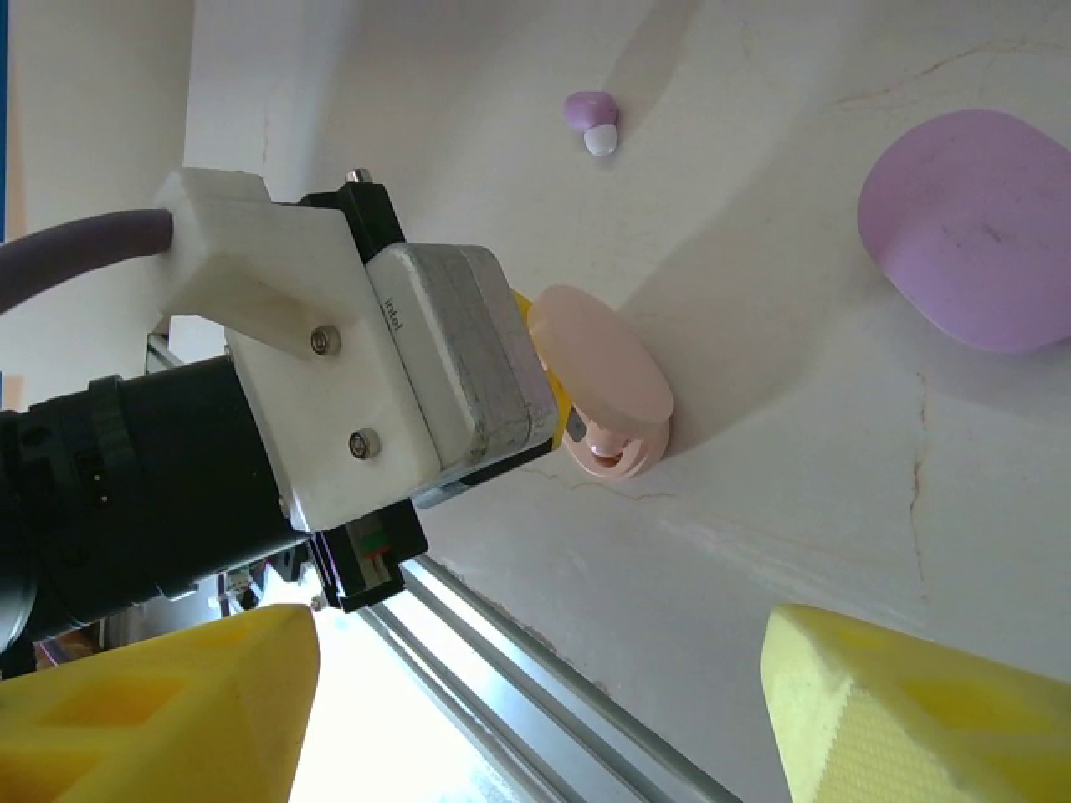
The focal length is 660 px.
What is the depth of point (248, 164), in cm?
50.8
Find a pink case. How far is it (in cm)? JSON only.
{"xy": [606, 388], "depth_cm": 19.1}
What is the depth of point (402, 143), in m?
0.352
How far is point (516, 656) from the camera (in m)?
0.291
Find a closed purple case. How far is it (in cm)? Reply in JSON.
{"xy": [971, 226], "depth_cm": 14.2}
